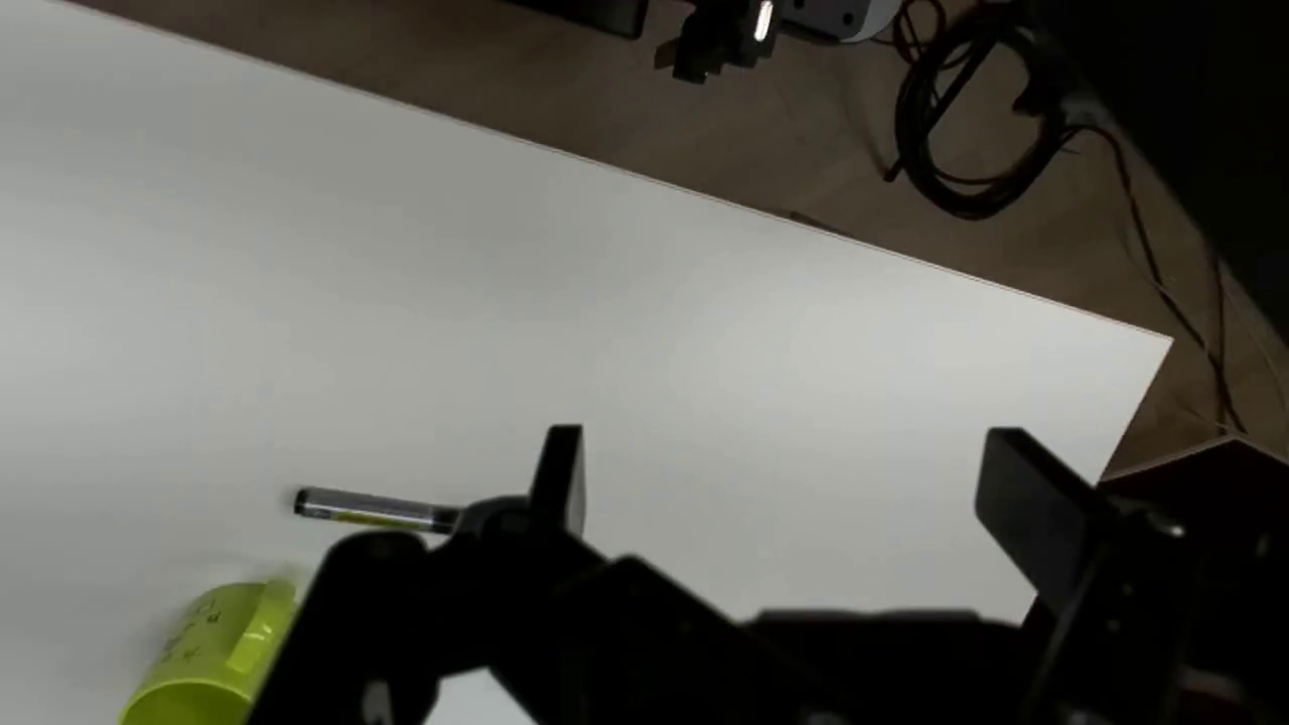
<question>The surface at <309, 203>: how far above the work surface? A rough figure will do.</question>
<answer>0in</answer>
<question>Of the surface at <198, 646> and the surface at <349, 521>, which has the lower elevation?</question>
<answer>The surface at <349, 521></answer>
